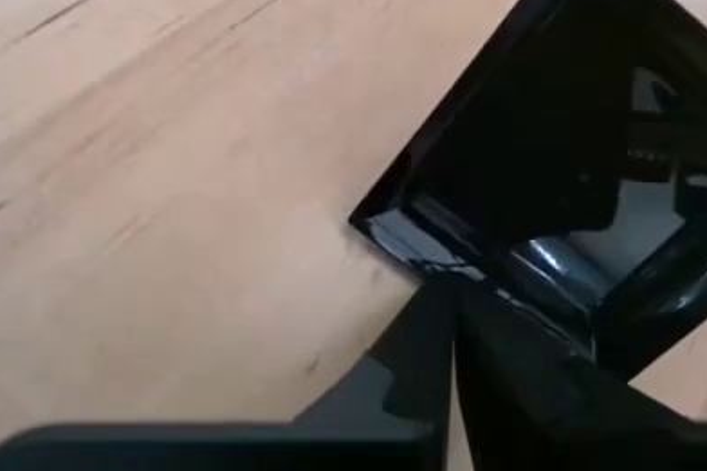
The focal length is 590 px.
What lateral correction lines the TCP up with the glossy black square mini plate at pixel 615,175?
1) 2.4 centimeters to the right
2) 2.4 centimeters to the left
1
